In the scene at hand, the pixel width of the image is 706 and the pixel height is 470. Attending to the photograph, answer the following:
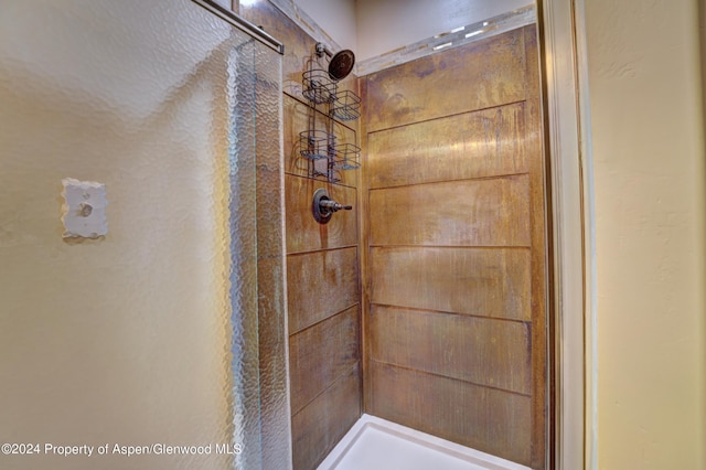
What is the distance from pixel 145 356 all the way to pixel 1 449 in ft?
0.82

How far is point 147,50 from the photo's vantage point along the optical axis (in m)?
0.72

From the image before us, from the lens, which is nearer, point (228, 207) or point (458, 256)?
point (228, 207)

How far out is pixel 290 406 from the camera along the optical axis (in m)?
1.19

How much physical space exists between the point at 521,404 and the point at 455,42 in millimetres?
1916

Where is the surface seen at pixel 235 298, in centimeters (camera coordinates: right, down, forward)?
(-40, 21, 91)

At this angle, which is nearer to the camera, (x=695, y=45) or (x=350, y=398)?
(x=695, y=45)

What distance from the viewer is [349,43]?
1644 mm

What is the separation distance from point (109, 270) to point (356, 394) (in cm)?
150

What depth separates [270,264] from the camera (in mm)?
1021

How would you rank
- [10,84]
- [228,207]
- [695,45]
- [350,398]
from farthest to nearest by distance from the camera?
[350,398] → [228,207] → [10,84] → [695,45]

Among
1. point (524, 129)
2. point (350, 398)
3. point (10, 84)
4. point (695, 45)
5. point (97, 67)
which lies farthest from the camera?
point (350, 398)

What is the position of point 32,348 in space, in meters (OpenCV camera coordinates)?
(-0.66, 0.23, 0.55)

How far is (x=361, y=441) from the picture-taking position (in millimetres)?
1582

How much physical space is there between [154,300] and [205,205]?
1.00 ft

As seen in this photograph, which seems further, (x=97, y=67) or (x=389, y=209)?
(x=389, y=209)

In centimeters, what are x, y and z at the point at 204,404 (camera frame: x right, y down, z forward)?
(-46, 52, 83)

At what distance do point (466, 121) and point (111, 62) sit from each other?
1.45 metres

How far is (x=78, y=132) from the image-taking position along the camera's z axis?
0.61m

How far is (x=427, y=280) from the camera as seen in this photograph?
156cm

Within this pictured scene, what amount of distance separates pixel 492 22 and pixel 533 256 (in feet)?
3.94

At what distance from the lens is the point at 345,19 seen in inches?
63.7

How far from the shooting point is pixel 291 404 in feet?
3.95
